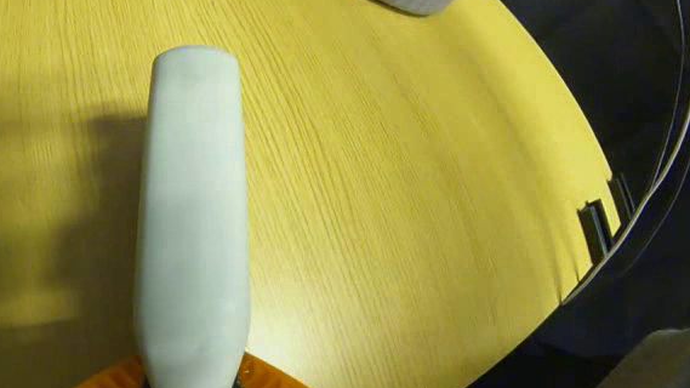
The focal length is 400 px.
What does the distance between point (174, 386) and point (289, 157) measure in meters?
0.173

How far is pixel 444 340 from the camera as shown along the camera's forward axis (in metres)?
0.255

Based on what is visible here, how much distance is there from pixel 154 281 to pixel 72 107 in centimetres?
15.6

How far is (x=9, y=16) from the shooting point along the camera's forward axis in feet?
0.539

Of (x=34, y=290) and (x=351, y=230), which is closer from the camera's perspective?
(x=34, y=290)

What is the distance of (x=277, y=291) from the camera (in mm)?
204

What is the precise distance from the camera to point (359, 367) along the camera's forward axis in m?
0.216

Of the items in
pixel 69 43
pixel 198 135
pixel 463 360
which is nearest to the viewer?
pixel 198 135

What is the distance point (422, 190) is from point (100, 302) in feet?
0.741

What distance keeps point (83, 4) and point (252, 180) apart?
0.193m

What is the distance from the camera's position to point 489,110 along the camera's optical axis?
376mm

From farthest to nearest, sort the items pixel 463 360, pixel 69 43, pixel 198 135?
pixel 463 360, pixel 69 43, pixel 198 135

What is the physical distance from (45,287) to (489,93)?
16.84 inches

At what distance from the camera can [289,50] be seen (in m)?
0.272

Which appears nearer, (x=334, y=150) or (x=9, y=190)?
(x=9, y=190)

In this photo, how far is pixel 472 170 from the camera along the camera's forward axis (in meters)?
0.325

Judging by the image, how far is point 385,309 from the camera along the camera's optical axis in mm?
236

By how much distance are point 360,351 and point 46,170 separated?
0.216 metres

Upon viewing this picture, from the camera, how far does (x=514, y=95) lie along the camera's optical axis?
423 millimetres

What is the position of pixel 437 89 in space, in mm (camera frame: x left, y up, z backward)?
(-91, 104, -343)

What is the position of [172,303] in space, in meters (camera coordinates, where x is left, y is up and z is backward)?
(0.043, -0.034, -0.091)

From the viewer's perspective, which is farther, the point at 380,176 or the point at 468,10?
the point at 468,10

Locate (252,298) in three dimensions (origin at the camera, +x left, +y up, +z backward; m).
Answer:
(0.046, -0.064, -0.196)
